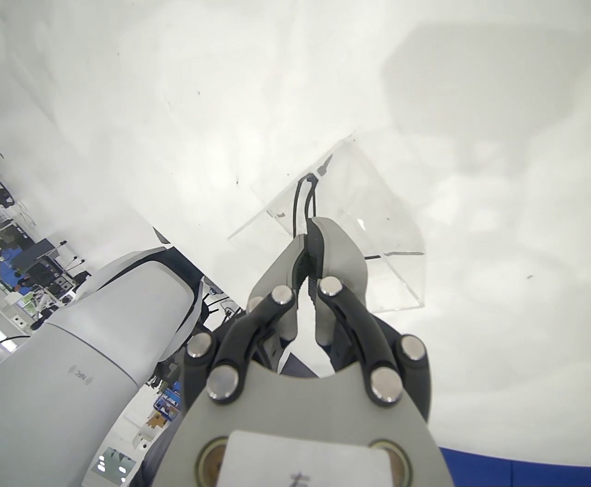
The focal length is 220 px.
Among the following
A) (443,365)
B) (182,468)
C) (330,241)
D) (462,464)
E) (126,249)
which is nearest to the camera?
(182,468)

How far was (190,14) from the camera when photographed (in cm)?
11.1

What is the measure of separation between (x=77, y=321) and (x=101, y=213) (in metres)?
2.46

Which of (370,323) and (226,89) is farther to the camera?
(226,89)

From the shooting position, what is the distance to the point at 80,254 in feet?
10.91

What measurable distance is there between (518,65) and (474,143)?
0.03 metres

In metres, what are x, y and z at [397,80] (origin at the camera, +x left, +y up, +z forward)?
(-0.041, 0.066, 0.094)

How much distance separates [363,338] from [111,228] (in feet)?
9.87

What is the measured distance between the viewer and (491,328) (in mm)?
152

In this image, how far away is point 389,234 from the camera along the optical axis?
0.14 m

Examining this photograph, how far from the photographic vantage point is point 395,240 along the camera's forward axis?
0.14 metres

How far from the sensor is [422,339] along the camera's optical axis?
7.56 inches

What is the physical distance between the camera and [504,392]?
189 mm

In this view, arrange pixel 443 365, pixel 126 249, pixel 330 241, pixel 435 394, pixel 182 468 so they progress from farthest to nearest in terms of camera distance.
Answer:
pixel 126 249, pixel 435 394, pixel 443 365, pixel 330 241, pixel 182 468

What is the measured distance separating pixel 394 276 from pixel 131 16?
248mm

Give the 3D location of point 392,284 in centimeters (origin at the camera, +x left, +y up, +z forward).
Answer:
(-6.9, -3.9, 16.8)

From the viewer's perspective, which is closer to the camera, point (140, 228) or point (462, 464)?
point (462, 464)

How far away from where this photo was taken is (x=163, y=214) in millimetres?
261

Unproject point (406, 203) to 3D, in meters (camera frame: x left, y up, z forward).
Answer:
(-0.059, 0.017, 0.125)

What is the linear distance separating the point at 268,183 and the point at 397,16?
0.364 ft

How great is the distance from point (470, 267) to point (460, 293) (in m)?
0.03

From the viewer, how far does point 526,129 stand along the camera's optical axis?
3.32 inches

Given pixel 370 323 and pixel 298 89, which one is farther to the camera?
pixel 298 89
